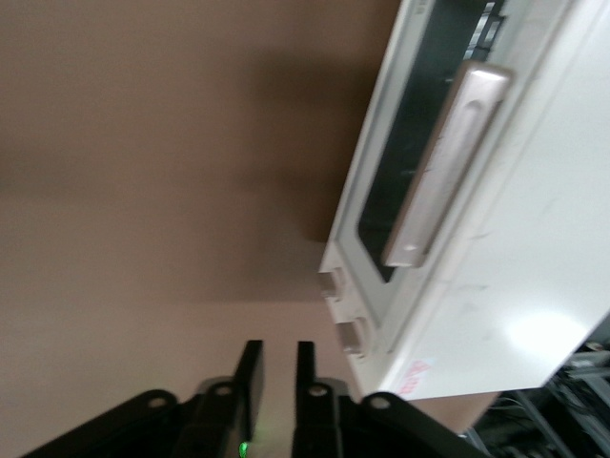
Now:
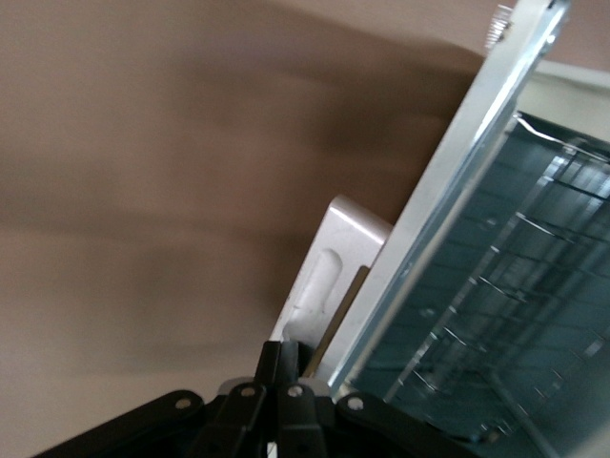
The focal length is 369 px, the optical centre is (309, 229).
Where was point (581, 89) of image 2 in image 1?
out of view
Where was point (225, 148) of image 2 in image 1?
[226, 33]
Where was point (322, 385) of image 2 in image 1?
on the gripper
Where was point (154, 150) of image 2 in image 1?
[175, 38]
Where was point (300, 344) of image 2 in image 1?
moved
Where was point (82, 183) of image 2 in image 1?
[128, 70]
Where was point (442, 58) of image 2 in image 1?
out of view
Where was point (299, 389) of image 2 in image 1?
on the gripper
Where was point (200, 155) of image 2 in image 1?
[209, 40]
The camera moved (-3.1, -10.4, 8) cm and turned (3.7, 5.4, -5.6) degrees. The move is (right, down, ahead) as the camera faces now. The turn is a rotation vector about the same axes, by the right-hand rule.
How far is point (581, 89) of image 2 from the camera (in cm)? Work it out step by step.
Match in image 1: out of view, so can't triangulate
Depth ≈ 18.4 cm
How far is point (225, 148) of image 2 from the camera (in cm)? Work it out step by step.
Match in image 1: (226, 33)
Lens distortion: small
Corrected for the turn = (226, 33) rotated by (-3.7, -5.4, 5.6) degrees = (210, 50)
Parallax in y = 50 - 148 = -98 px
Pixels from centre = 50 - 229 = -179 px
Depth = (focal length × move down - pixels from centre × move ahead) / parallax = (369 × (-10.4) - (-179) × 8) / (-98) = (-3837.6 - (-1432)) / (-98) = -2405.6 / (-98) = 24.5 cm
